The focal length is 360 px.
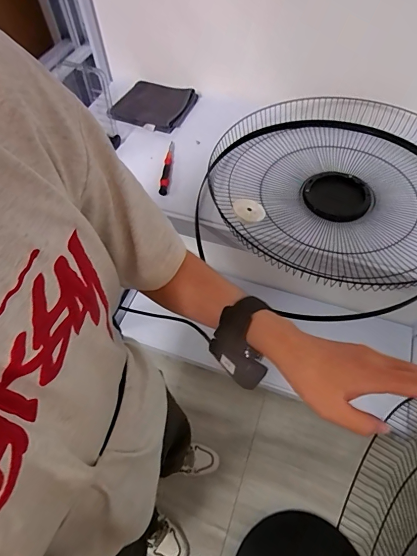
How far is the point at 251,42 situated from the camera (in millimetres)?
823

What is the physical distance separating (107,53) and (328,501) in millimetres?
1519

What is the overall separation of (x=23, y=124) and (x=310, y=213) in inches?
22.12

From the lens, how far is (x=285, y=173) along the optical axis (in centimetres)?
76.4

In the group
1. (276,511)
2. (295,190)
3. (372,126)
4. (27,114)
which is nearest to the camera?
(27,114)

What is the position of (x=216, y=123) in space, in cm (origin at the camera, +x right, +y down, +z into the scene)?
(2.1, -41.7, 97.5)

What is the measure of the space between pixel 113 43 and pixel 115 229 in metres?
0.766

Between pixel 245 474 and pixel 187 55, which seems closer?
pixel 187 55

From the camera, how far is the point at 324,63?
791 mm

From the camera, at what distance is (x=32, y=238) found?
0.249 metres

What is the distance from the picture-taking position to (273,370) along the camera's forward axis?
1282mm

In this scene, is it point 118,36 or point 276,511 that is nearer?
point 118,36

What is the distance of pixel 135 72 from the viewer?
3.087 feet

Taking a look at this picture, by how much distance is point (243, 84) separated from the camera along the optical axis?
0.901 meters

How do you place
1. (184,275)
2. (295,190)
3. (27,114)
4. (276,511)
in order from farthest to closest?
1. (276,511)
2. (295,190)
3. (184,275)
4. (27,114)

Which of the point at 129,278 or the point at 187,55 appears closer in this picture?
the point at 129,278

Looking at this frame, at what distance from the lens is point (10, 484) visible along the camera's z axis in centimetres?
24.7

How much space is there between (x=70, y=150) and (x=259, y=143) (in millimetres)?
596

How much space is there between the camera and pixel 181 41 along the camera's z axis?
87.0 cm

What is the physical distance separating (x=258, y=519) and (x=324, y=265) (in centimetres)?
101.3

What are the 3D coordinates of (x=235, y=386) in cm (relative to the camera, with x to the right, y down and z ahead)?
(10.6, 43.3, 144.9)

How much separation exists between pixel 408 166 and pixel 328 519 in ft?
3.668

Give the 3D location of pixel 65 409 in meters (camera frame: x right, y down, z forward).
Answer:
(-0.120, 0.111, 0.304)
